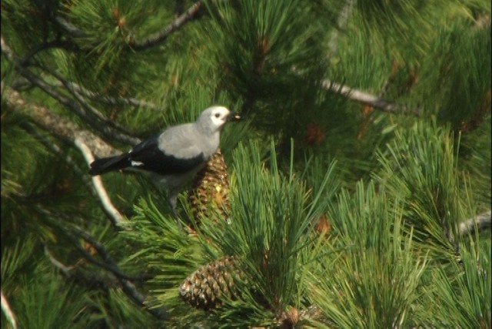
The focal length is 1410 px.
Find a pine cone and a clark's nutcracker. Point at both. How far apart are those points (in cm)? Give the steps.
Pine cone: pixel (211, 190), depth ≈ 208.5 cm
Clark's nutcracker: pixel (172, 152), depth ≈ 254.4 cm
Offset in the image plane ≈ 10.1 cm
Depth offset = 254.4 - 208.5 = 45.9 cm
Distance = sqrt(offset in the image plane^2 + depth offset^2) = sqrt(10.1^2 + 45.9^2) = 47.0 cm
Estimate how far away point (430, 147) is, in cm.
189.9
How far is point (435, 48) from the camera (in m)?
2.79
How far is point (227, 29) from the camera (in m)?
2.33
